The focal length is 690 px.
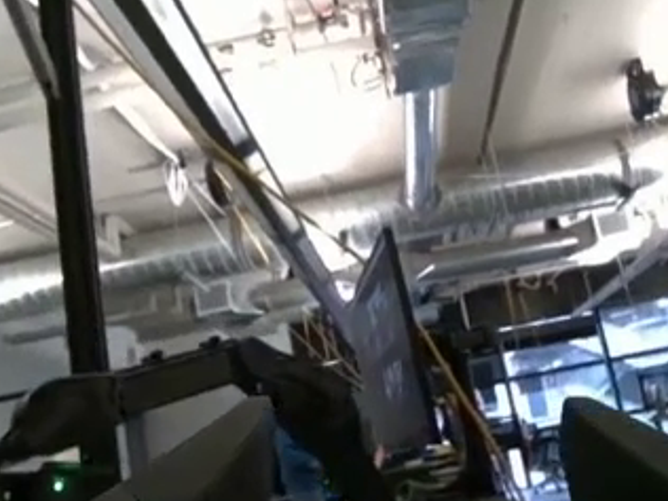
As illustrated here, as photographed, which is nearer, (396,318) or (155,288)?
(396,318)

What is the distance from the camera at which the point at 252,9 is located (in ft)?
9.671

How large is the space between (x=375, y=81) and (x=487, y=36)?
0.579m

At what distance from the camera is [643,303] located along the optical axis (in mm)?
5309

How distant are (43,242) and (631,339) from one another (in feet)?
14.190

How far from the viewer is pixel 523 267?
5458 mm

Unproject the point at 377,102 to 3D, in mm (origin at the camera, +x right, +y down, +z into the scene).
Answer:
(233, -771, 3666)

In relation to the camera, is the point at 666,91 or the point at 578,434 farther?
the point at 666,91

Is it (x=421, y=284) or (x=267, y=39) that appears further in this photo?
(x=421, y=284)

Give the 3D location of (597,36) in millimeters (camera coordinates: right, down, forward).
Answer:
(1330, -1072, 3479)

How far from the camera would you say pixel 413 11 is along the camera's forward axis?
2.603 m

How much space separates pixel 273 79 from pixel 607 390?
3511 millimetres

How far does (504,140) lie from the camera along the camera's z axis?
4325 mm

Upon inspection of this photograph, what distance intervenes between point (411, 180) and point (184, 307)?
213.4cm

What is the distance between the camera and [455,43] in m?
2.817

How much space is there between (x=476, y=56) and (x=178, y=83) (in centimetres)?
189.4

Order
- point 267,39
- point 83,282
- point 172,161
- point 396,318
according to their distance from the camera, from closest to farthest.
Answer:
point 83,282 < point 396,318 < point 267,39 < point 172,161

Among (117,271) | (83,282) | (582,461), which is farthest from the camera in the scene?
(117,271)

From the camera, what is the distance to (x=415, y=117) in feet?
11.317

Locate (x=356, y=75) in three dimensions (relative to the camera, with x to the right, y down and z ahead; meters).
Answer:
(0.113, -0.851, 3.422)

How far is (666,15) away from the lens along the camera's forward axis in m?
3.396

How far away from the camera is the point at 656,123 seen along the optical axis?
14.466 feet

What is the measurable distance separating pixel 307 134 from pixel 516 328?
102.58 inches
